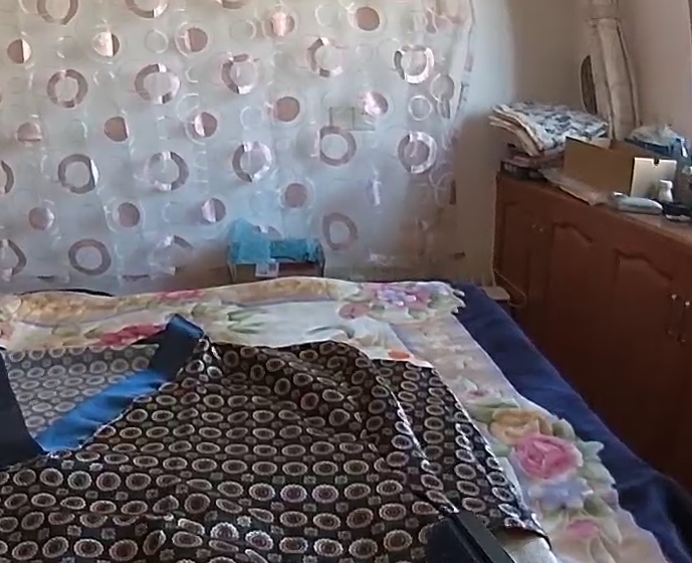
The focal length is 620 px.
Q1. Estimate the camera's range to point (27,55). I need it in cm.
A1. Estimated at 192.4 centimeters.

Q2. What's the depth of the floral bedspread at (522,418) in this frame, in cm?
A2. Roughly 103.7 centimeters from the viewpoint.

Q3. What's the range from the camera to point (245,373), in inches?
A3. That's 21.0 inches.

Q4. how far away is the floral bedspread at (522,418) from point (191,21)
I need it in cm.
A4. ~172.1 centimeters

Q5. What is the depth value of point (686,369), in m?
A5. Roughly 1.369 meters.

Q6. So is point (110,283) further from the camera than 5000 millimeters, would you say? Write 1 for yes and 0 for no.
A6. 0

